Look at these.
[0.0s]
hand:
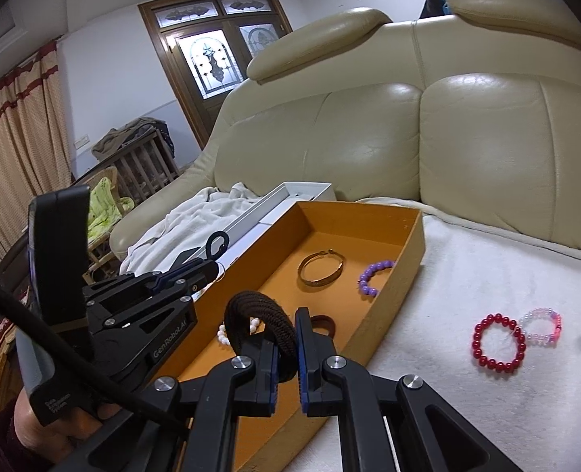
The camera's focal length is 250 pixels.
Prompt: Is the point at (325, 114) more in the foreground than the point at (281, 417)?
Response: no

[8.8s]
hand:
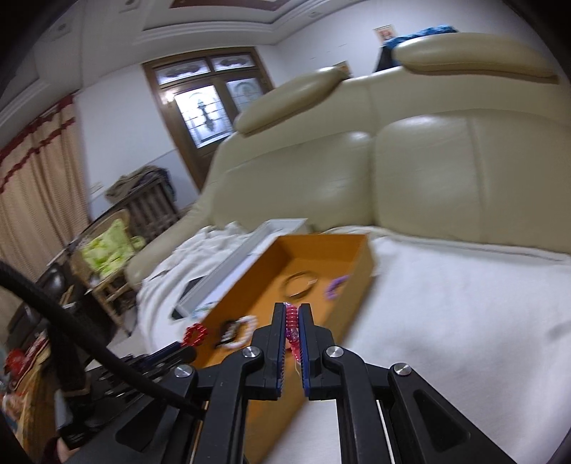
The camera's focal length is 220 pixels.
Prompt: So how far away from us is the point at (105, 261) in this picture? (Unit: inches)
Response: 51.9 inches

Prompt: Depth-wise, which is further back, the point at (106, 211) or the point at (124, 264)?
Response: the point at (106, 211)

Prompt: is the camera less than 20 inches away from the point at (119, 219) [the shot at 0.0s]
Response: no

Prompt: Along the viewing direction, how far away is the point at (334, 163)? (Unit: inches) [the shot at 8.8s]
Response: 20.2 inches

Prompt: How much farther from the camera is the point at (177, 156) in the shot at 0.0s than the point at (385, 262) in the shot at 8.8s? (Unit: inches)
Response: 83.7 inches

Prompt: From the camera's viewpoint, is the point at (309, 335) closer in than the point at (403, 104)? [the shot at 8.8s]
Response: yes

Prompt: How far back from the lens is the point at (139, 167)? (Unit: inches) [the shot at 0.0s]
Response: 66.9 inches

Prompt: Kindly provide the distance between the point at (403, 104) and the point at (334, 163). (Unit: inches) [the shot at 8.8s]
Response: 10.0 inches

